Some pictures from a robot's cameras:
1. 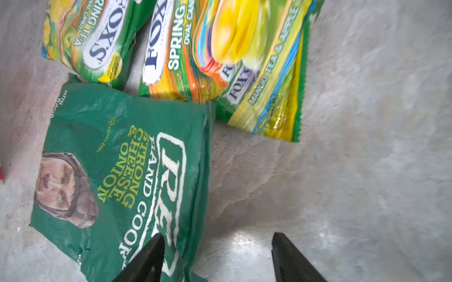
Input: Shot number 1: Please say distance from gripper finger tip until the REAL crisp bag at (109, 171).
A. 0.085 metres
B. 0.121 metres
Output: B.
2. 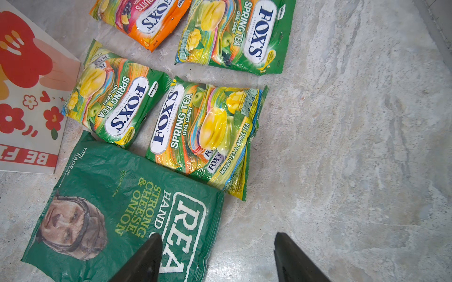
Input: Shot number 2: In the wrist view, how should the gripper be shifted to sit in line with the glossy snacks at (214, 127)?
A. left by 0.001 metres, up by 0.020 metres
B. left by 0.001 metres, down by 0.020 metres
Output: A.
